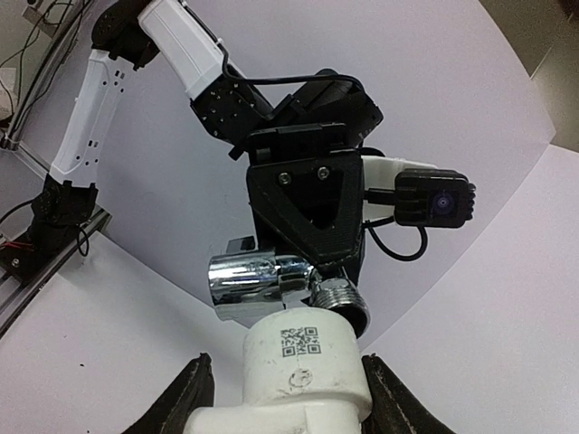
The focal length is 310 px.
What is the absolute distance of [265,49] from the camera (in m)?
0.532

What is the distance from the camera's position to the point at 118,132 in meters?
0.559

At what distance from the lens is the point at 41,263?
393 millimetres

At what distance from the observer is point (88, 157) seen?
380 mm

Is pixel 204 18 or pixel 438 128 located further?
pixel 438 128

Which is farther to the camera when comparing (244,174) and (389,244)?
(389,244)

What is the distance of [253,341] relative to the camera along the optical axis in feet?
0.292

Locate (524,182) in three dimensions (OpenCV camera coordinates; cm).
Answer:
(67.0, -9.8, 68.4)

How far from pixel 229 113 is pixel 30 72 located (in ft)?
1.916

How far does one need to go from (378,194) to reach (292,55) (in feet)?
1.478

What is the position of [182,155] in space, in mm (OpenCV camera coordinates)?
(-200, -122, 590)

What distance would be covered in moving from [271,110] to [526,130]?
76.4 centimetres

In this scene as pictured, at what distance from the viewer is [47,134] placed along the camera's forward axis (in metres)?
0.540

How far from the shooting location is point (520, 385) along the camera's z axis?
0.419 metres

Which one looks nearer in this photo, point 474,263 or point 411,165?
point 411,165

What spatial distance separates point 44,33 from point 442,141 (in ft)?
3.053

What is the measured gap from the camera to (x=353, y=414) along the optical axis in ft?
0.214
